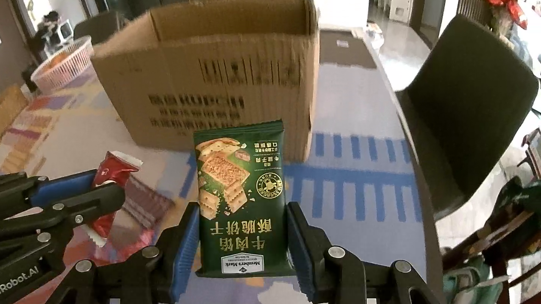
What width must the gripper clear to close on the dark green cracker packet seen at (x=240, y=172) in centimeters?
4.2 cm
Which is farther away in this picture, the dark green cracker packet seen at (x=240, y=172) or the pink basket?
the pink basket
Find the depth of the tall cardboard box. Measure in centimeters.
18.6 cm
